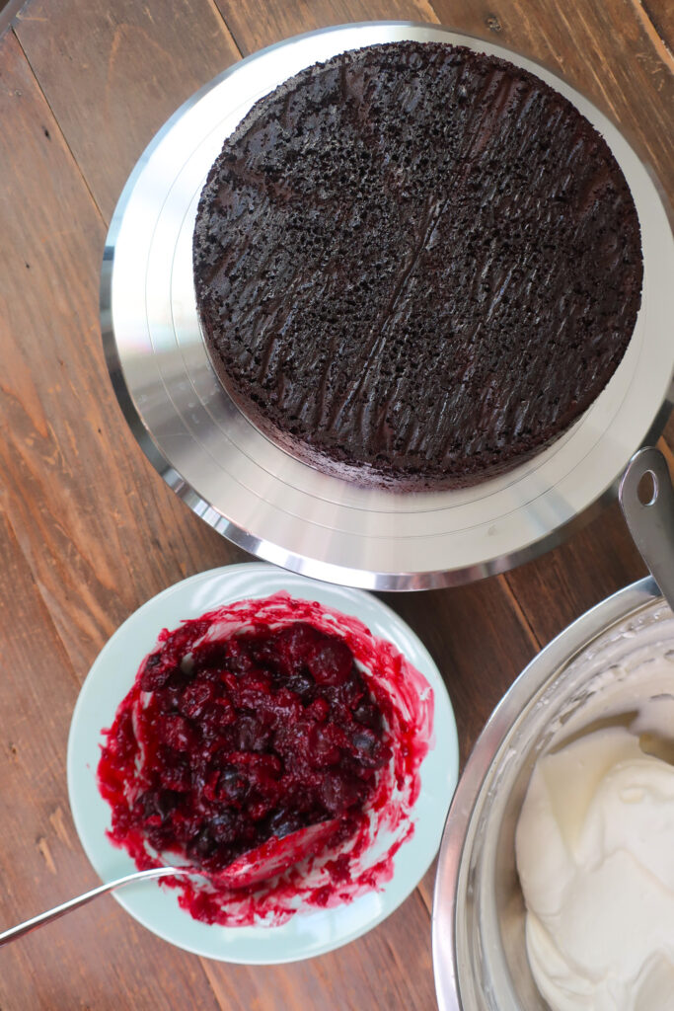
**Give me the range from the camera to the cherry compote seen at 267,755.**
0.540 m.

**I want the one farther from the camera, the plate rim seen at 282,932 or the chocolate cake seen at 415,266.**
The plate rim.

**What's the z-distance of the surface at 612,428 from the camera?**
0.491 m.

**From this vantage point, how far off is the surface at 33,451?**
0.564 m.

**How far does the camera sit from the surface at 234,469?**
0.494 m.

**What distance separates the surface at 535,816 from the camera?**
0.526 m.

